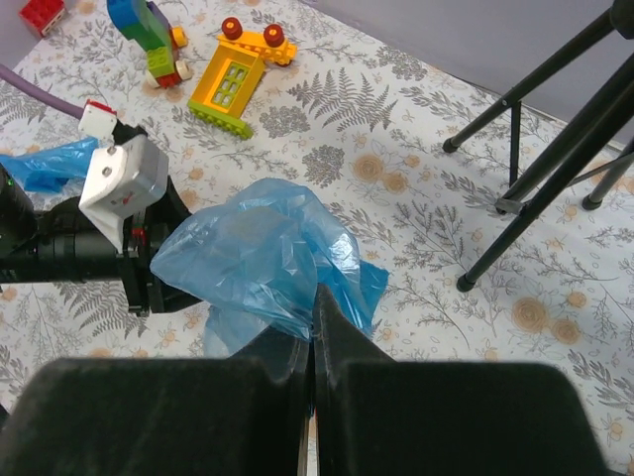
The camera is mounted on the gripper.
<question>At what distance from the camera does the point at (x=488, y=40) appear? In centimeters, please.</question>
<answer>47.6 cm</answer>
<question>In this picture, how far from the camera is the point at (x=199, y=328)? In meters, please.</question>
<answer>0.484 m</answer>
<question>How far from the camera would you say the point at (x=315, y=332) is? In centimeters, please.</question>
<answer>9.7 cm</answer>
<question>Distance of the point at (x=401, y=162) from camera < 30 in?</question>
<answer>Yep</answer>
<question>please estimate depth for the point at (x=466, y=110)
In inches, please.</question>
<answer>20.5 in</answer>
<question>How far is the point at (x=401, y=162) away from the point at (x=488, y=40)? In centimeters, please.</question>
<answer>18.0 cm</answer>
